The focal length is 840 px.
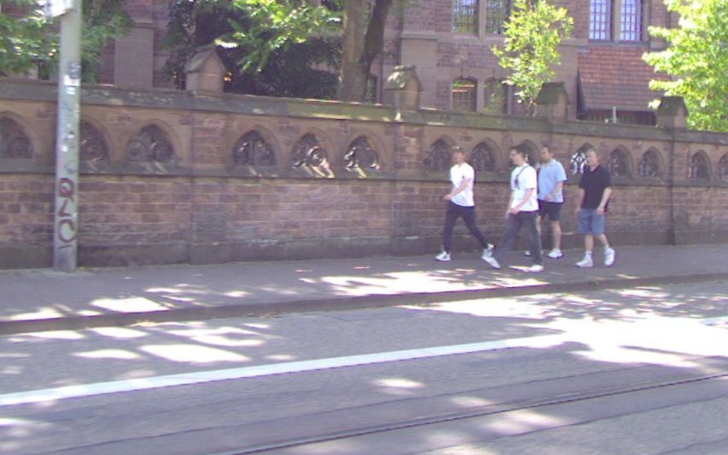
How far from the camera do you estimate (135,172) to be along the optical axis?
10.7m

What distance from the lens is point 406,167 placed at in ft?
44.1

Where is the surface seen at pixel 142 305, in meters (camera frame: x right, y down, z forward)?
(-2.19, 0.74, 8.20)

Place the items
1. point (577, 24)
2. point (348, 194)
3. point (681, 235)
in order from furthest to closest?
point (577, 24)
point (681, 235)
point (348, 194)

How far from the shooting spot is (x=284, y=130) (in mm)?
12148

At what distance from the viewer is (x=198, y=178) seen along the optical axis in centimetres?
1124

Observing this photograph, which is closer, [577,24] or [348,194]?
[348,194]

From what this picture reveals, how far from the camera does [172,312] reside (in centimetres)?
846

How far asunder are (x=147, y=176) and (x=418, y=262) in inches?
160

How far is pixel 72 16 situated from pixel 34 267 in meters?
2.94

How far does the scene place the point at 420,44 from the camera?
30538 mm

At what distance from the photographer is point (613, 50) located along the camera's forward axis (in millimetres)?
32489

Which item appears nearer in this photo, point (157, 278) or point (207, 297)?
point (207, 297)

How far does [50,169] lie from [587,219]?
8.25 meters

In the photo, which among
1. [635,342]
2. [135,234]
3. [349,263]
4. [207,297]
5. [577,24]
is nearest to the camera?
[635,342]

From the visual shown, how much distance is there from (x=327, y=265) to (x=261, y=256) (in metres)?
0.94

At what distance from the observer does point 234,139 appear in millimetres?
11847

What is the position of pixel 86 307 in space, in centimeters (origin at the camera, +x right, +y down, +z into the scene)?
(-270, 75, 799)

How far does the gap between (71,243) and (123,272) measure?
0.90 meters

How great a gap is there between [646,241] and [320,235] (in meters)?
7.32

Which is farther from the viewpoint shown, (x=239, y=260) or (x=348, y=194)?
(x=348, y=194)

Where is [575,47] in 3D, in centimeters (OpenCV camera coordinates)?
(772, -644, 3213)

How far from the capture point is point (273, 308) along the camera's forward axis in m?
8.96
